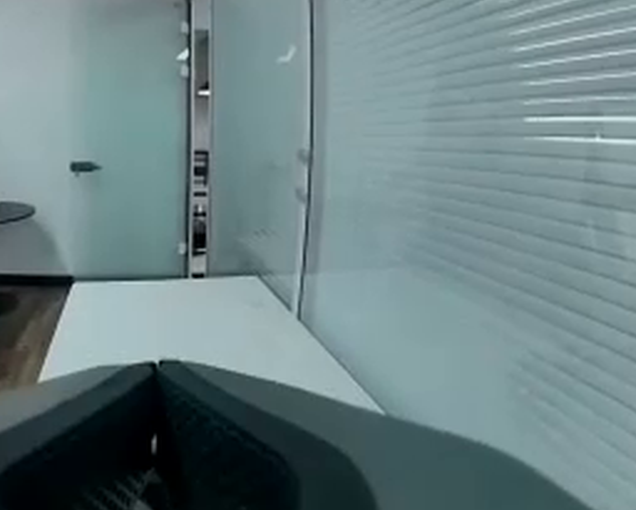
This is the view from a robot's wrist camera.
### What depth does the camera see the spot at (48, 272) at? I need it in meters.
The spot at (48, 272) sits about 2.281 m away.

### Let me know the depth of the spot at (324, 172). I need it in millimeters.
865 mm or so.

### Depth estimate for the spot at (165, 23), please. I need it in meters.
The spot at (165, 23) sits about 2.169 m away.

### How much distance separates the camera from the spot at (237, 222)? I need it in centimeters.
The depth is 146.4 cm.

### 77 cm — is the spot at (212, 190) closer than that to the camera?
No

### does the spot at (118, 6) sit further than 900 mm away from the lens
Yes

